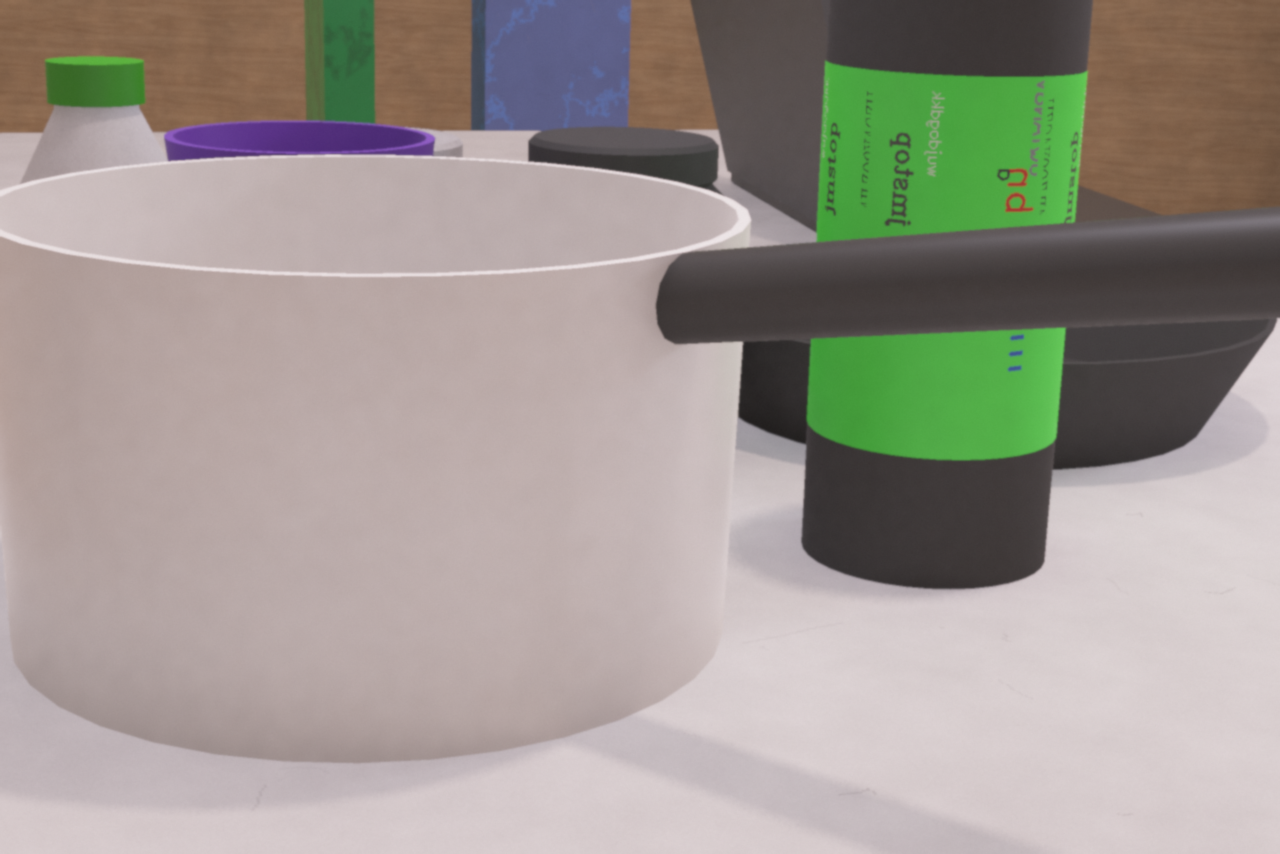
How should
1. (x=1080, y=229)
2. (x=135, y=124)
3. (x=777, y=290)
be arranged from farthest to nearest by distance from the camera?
(x=135, y=124) → (x=777, y=290) → (x=1080, y=229)

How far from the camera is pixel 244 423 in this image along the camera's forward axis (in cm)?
43.2

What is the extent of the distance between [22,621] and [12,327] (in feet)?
0.26

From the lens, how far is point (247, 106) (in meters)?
3.73

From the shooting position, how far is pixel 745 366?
0.73 metres

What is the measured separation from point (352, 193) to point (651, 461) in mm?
188

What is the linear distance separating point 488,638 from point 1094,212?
85.8 cm

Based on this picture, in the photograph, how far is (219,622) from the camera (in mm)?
447

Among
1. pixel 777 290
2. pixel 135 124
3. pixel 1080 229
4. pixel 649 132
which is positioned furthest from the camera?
pixel 649 132

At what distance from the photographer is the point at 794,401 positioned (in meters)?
0.72

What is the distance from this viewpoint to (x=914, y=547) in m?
0.58

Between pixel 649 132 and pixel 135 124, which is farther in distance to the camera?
pixel 649 132

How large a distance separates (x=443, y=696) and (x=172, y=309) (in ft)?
0.35

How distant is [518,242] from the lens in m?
0.61

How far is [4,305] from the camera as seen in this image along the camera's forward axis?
18.23 inches

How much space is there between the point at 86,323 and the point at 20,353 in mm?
30

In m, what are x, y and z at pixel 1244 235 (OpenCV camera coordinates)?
(0.116, -0.037, 0.378)

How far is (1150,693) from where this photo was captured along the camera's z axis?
1.668ft

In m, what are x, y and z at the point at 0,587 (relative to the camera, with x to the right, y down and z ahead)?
(-0.183, 0.046, 0.561)

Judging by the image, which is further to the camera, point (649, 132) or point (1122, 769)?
point (649, 132)

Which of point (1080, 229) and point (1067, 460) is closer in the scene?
point (1080, 229)

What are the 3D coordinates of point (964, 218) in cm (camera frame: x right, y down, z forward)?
(9.1, -5.9, 55.2)

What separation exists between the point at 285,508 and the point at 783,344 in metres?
0.30
